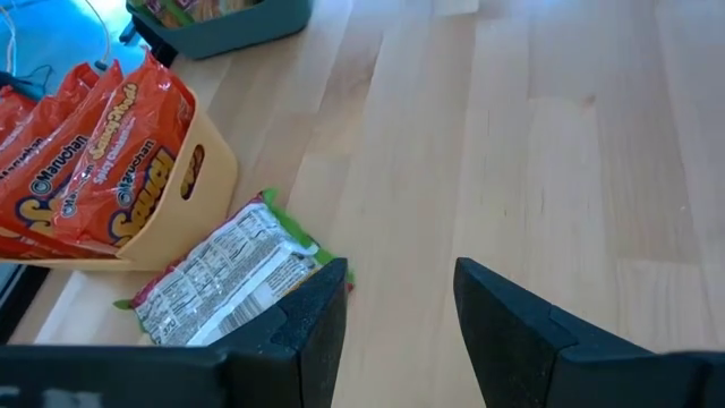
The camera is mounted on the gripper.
- the spot at [58, 226]/the spot at [477, 187] closer to camera: spot at [58, 226]
- the spot at [14, 291]/the spot at [196, 67] closer to camera: spot at [14, 291]
- the spot at [679, 295]/the spot at [276, 203] closer to camera: spot at [679, 295]
- sensor-to-spot at [590, 237] distance (m): 0.230
- distance between the spot at [196, 67] and the spot at [679, 295] (m): 0.510
